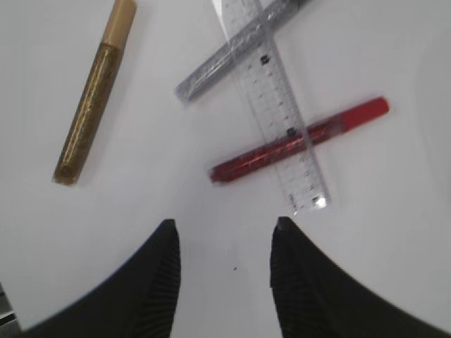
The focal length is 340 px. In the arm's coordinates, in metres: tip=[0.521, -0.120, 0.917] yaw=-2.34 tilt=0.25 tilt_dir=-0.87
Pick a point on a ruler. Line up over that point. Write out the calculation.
Ruler: at (265, 84)
Where the gripper would land: (215, 159)
Gap right in the image ≈ 0.033 m
Gap up in the image ≈ 0.053 m
Image right, in the arm's axes = (cos(yaw), sin(yaw)) = (cos(-2.34), sin(-2.34)) = (-0.696, -0.718)
Image up, in the arm's axes = (-sin(yaw), cos(yaw)) = (0.718, -0.696)
Move = gap right × image right + gap up × image up = 0.033 × (-0.696, -0.718) + 0.053 × (0.718, -0.696) = (0.015, -0.061) m
Target = tip + move = (0.521, -0.120) + (0.015, -0.061) = (0.536, -0.181) m
Length of the move = √(0.015² + (-0.061)²) = 0.063 m
Already lined up (within 0.02 m)? 0.063 ≥ 0.02, so no
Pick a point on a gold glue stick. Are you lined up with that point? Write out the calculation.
Gold glue stick: at (110, 52)
Where the gripper would land: (215, 159)
Gap right in the image ≈ -0.068 m
Gap up in the image ≈ 0.073 m
Image right, in the arm's axes = (cos(yaw), sin(yaw)) = (cos(-2.34), sin(-2.34)) = (-0.696, -0.718)
Image up, in the arm's axes = (-sin(yaw), cos(yaw)) = (0.718, -0.696)
Move = gap right × image right + gap up × image up = -0.068 × (-0.696, -0.718) + 0.073 × (0.718, -0.696) = (0.100, -0.002) m
Target = tip + move = (0.521, -0.120) + (0.100, -0.002) = (0.621, -0.122) m
Length of the move = √(0.100² + (-0.002)²) = 0.100 m
Lined up (within 0.02 m)? 0.100 ≥ 0.02, so no
